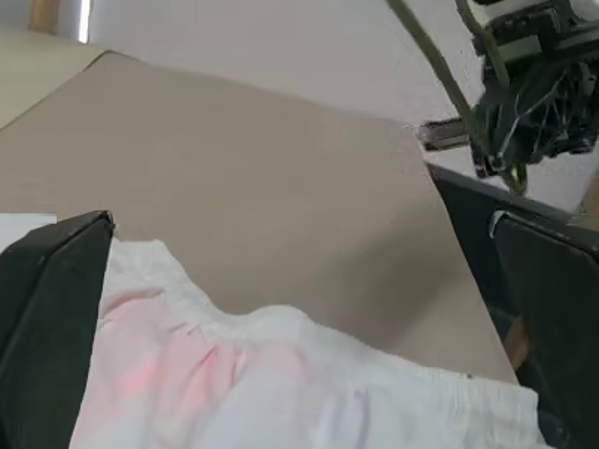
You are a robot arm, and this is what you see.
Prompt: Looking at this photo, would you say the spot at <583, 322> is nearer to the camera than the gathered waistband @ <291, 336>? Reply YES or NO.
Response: YES

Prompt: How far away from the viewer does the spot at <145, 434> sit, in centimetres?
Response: Looks like 23.4 centimetres.

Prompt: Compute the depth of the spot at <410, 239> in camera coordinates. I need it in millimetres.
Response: Looks like 475 millimetres.

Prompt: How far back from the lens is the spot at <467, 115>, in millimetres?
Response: Somewhere near 264 millimetres.

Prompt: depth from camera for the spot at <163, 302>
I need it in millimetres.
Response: 310 millimetres, roughly.

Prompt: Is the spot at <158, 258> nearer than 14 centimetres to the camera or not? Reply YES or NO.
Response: NO

